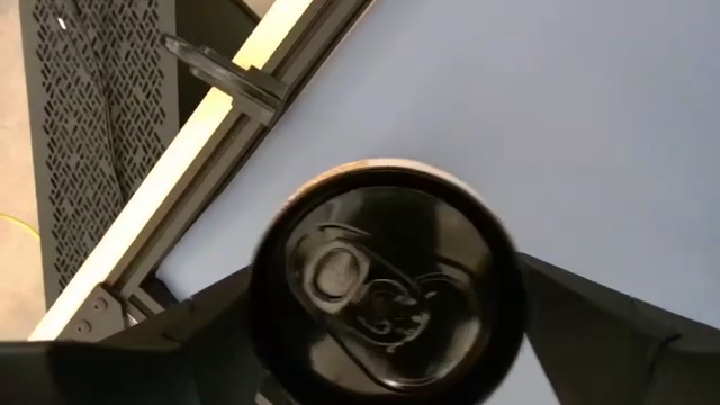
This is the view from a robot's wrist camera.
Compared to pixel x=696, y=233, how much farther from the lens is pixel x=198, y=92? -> 0.295 metres
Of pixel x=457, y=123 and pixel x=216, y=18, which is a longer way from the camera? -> pixel x=216, y=18
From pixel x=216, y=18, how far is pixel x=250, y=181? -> 0.457 metres
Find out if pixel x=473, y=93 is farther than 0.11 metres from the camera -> yes
